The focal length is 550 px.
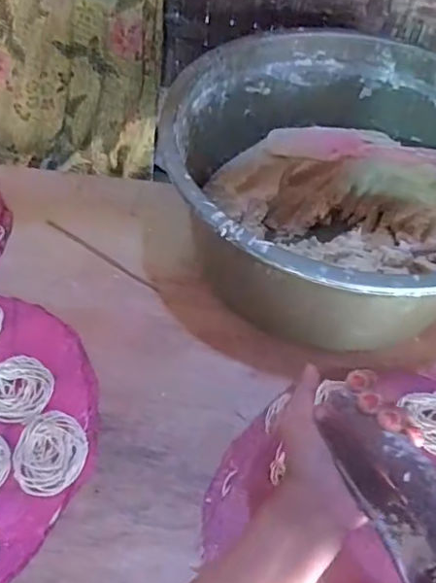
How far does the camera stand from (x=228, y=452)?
1.770ft

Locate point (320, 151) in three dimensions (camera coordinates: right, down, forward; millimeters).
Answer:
(126, -170, 701)

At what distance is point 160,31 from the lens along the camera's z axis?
81.1 centimetres

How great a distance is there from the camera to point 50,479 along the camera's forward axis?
0.504 meters

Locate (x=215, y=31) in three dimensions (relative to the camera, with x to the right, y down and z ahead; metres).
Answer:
(-0.005, -0.378, 0.851)

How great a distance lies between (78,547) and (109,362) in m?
0.197

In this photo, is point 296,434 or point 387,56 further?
point 387,56

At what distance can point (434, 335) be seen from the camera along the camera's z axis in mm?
650

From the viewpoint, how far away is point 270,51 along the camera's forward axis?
28.70 inches

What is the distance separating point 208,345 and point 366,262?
19.3 centimetres

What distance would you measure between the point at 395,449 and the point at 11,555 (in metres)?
0.343

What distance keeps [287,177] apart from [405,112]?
198mm

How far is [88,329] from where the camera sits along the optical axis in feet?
2.056

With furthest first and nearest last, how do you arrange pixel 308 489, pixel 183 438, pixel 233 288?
pixel 233 288, pixel 183 438, pixel 308 489

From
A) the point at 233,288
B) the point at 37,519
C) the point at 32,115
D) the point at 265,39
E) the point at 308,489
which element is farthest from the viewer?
the point at 32,115

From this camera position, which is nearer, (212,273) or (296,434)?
(296,434)

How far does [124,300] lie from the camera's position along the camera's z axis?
66.2 centimetres

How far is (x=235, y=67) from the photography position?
0.708m

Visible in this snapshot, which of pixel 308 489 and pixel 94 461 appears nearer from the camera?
pixel 308 489

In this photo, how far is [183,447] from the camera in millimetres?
543

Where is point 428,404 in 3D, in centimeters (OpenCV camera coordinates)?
(22.2, 12.0, 57.6)

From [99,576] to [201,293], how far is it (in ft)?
1.074

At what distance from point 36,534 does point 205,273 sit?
343 mm
